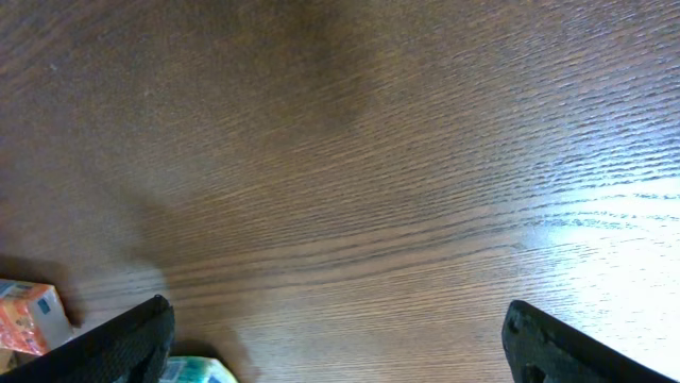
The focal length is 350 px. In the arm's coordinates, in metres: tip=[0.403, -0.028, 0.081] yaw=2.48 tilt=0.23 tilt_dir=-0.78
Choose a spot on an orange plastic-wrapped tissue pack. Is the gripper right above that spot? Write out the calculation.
Orange plastic-wrapped tissue pack: pixel (36, 329)
Spot straight below the gripper: (377, 192)
Gap right in the picture ≈ -0.250 m
Gap up in the picture ≈ -0.129 m
Picture right, in the arm's axes = (cos(yaw), sin(yaw)) = (cos(2.48), sin(2.48)) = (-0.789, 0.614)
Picture up, in the arm's axes = (-sin(yaw), cos(yaw)) = (-0.614, -0.789)
Move = gap right × picture right + gap up × picture up = -0.250 × (-0.789, 0.614) + (-0.129) × (-0.614, -0.789) = (0.276, -0.052) m
Goal = tip + move = (0.403, -0.028) + (0.276, -0.052) = (0.679, -0.080) m
Distance to move = √(0.276² + (-0.052)²) = 0.281 m
Lined up (within 0.02 m)? 0.281 ≥ 0.02, so no
